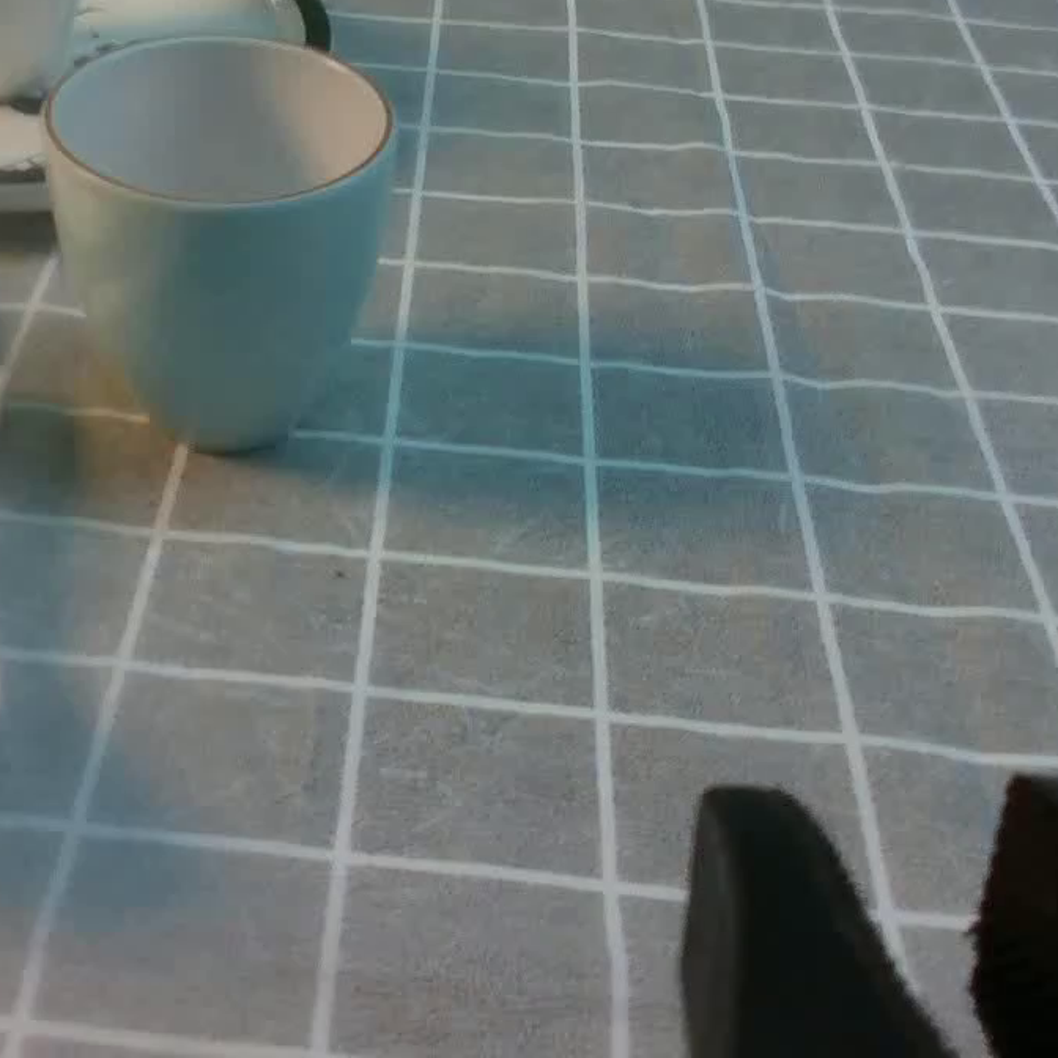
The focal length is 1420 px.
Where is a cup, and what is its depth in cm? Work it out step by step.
Position in the image: (214, 134)
Opposite edges: (215, 36), (235, 449)
Size in pixels = √((235 − 215)² + (449 − 36)²) = 413 px
Physical size ≈ 9.4 cm
Distance = focal length × physical size ÷ size in pixels = 1420 × 9.4 ÷ 413 = 32.3 cm
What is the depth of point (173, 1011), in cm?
23.6
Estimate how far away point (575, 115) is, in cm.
47.0
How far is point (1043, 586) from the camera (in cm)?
32.1
